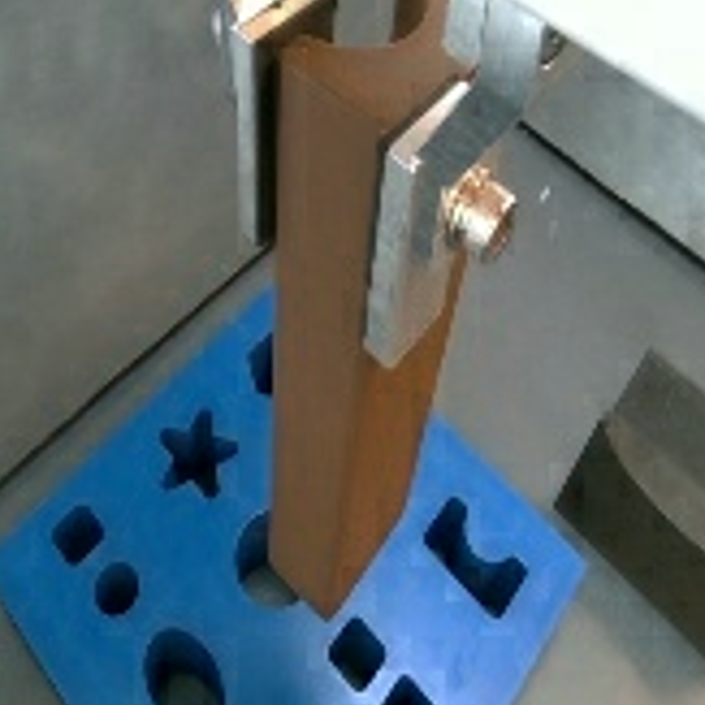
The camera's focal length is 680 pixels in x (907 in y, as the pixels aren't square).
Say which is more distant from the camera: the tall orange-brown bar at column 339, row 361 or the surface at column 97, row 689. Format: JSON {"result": "surface at column 97, row 689"}
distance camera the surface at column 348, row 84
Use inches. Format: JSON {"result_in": 5.0}
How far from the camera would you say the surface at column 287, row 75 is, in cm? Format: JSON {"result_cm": 13.1}
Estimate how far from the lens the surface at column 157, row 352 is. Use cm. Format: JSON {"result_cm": 46.5}
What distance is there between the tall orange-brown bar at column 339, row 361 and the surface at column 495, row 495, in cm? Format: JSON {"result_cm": 24.9}
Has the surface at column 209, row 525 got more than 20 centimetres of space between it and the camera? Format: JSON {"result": true}
